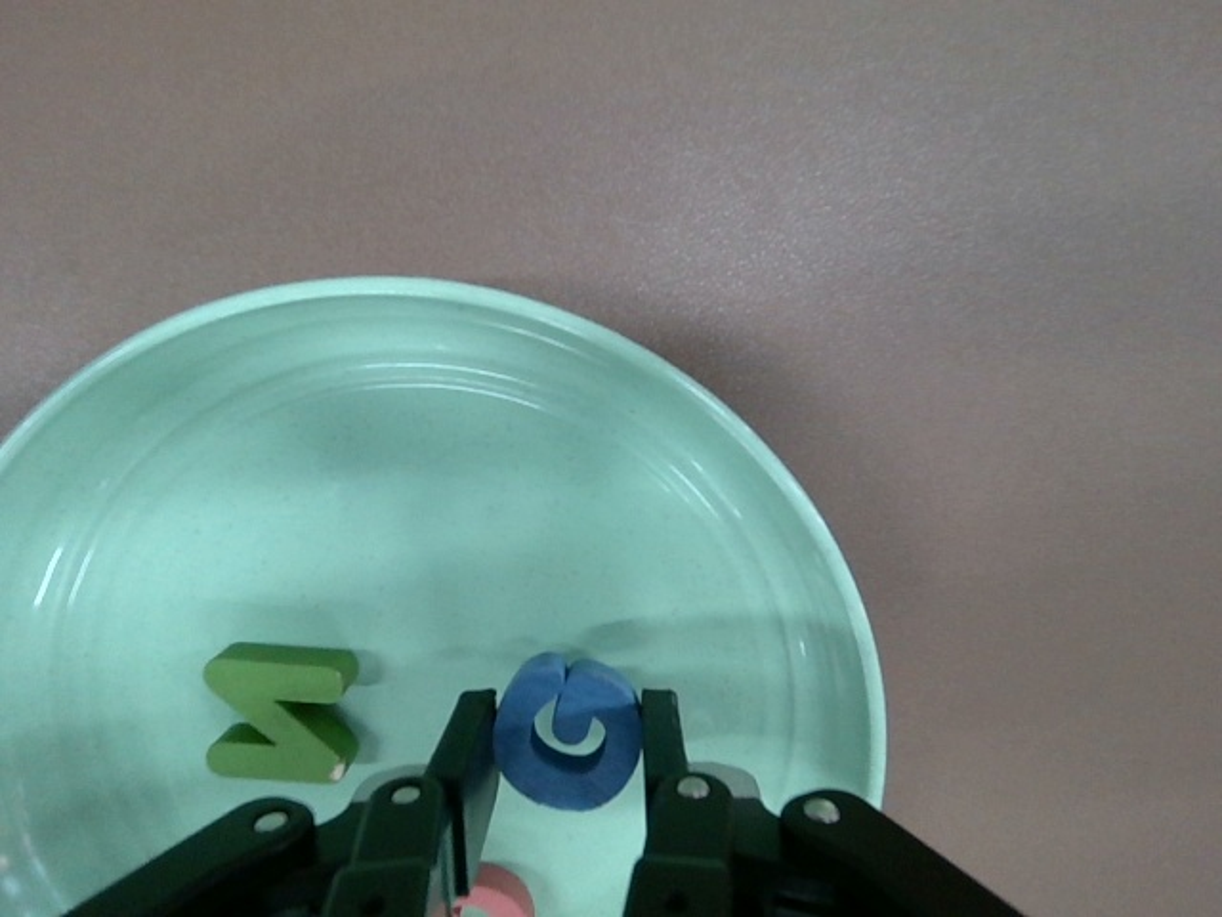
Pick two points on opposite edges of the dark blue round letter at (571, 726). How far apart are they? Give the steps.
Actual size ≈ 3.0 cm
Opposite edges: (548, 804), (591, 659)
Apparent size = √((591 − 548)² + (804 − 659)²) = 151 px
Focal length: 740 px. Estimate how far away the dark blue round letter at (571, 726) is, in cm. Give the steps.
Distance from the camera = focal length × actual size / apparent size = 740 × 3.0 / 151 = 14.7 cm
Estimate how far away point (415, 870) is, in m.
0.091
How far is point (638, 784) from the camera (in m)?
0.172
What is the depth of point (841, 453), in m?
0.163
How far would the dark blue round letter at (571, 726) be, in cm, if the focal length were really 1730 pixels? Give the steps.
Distance from the camera = focal length × actual size / apparent size = 1730 × 3.0 / 151 = 34.4 cm
